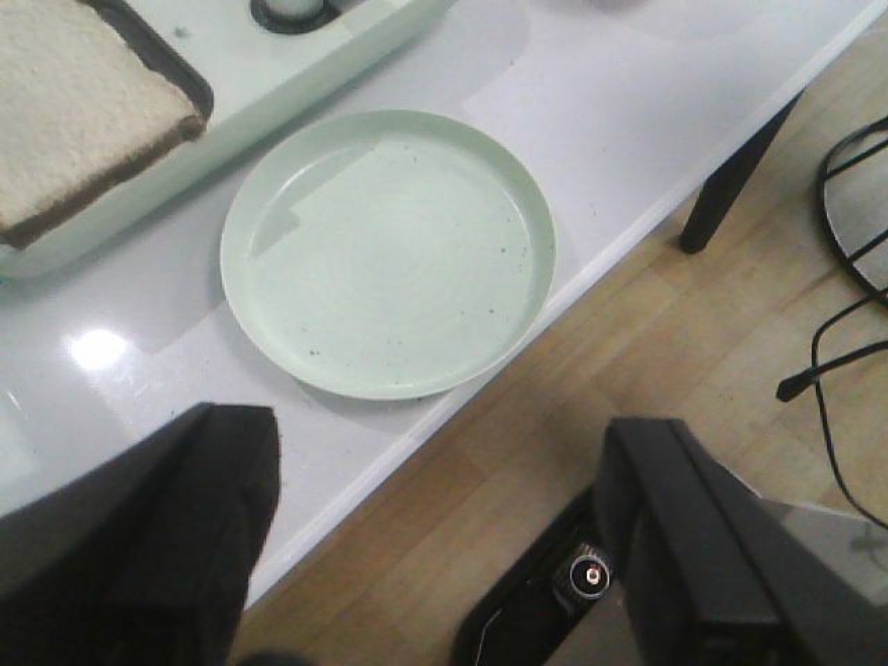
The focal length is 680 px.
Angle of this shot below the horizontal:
69°
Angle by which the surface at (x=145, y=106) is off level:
5°
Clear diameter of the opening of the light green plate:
17 cm
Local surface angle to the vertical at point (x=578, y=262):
90°
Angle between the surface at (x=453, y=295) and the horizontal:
2°
